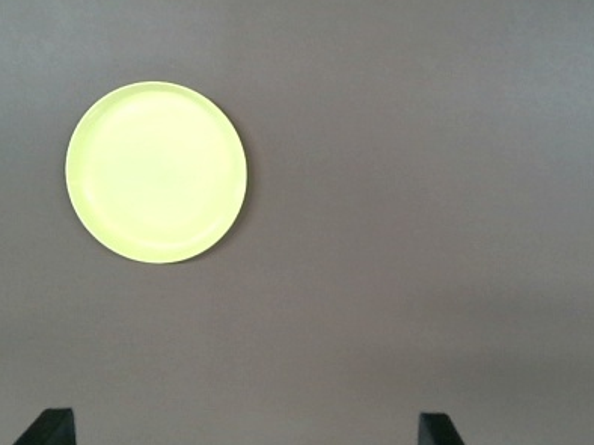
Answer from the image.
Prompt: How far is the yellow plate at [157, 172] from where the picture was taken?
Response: Estimated at 24.0 in.

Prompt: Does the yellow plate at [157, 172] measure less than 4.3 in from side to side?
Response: no

